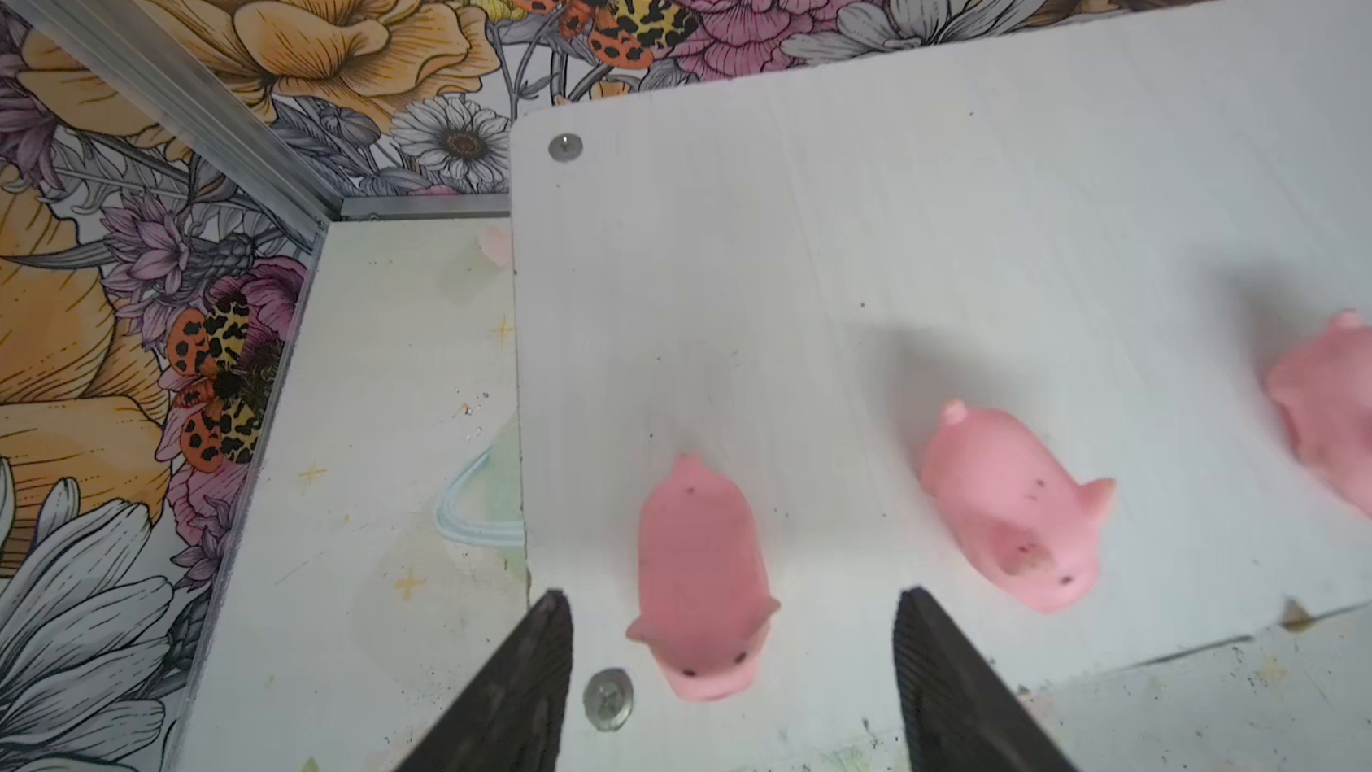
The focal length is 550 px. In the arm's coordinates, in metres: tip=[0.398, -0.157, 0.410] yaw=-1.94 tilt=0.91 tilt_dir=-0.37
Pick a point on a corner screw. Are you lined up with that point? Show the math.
Corner screw: at (609, 693)
Spot straight below the gripper: (732, 625)
Offset right in the image: about -0.030 m
Offset up in the image: about -0.015 m
Image right, in the arm's axes = (cos(yaw), sin(yaw)) = (cos(-1.94), sin(-1.94)) = (-0.361, -0.933)
Image up, in the arm's axes = (-sin(yaw), cos(yaw)) = (0.933, -0.361)
Move = offset right * image right + offset up * image up = -0.030 * (-0.361, -0.933) + (-0.015) * (0.933, -0.361) = (-0.003, 0.033) m
Goal = tip + move = (0.398, -0.157) + (-0.003, 0.033) = (0.395, -0.124) m
Distance to move = sqrt((-0.003)^2 + 0.033^2) = 0.033 m
Lined up (within 0.02 m)? 0.033 >= 0.02, so no
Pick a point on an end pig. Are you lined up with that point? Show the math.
End pig: at (699, 563)
Spot straight below the gripper: (732, 625)
Offset right in the image: about -0.007 m
Offset up in the image: about 0.011 m
Image right, in the arm's axes = (cos(yaw), sin(yaw)) = (cos(-1.94), sin(-1.94)) = (-0.361, -0.933)
Image up, in the arm's axes = (-sin(yaw), cos(yaw)) = (0.933, -0.361)
Move = offset right * image right + offset up * image up = -0.007 * (-0.361, -0.933) + 0.011 * (0.933, -0.361) = (0.013, 0.003) m
Goal = tip + move = (0.398, -0.157) + (0.013, 0.003) = (0.411, -0.154) m
Distance to move = sqrt(0.013^2 + 0.003^2) = 0.013 m
Lined up (within 0.02 m)? 0.013 < 0.02, so yes
